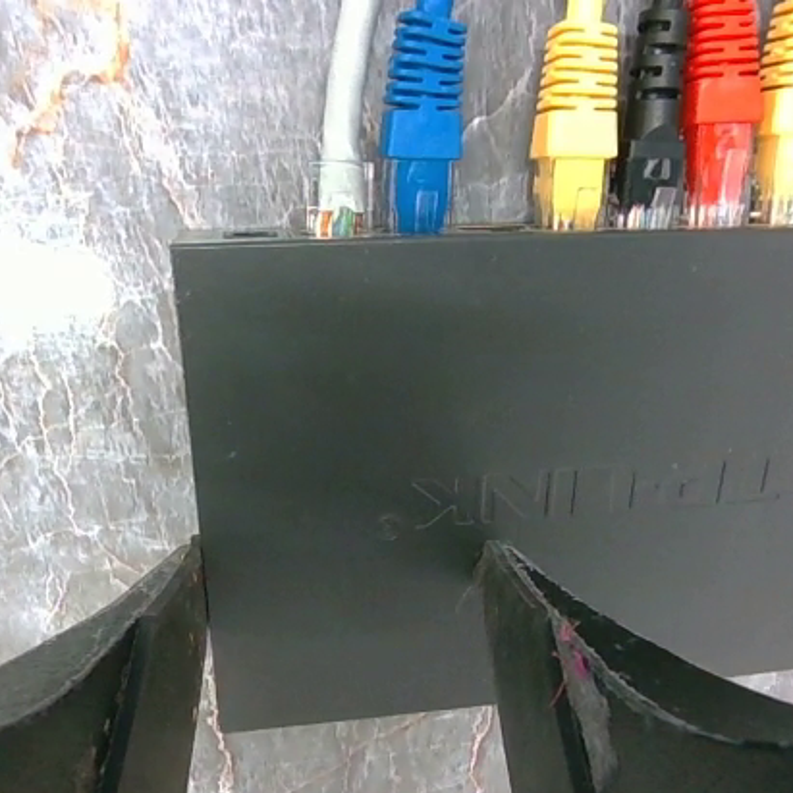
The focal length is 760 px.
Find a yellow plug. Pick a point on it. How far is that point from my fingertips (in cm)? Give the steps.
Where the fingertips would meet: pixel (349, 570), depth: about 14.9 cm
Yellow plug: pixel (575, 143), depth: about 13.3 cm
Ahead = object depth - fingertip depth = 13.3 - 14.9 = -1.6 cm
Right of the fingertips: about 4.0 cm
Down from the fingertips: about -7.8 cm
Total distance = sqrt(ahead^2 + right^2 + down^2) = sqrt((-1.6)^2 + 4.0^2 + (-7.8)^2) = 8.9 cm
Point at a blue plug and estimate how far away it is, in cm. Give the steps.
Location: (421, 130)
Edges: (385, 115), (460, 117)
Size in the image = sqrt((460 - 385)^2 + (117 - 115)^2) = 75 px
Real size: about 1.3 cm
Depth = focal length * real size / size in the image = 760 * 1.3 / 75 = 13.2 cm
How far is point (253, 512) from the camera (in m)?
0.145
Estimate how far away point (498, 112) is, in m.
0.143
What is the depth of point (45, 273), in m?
0.142
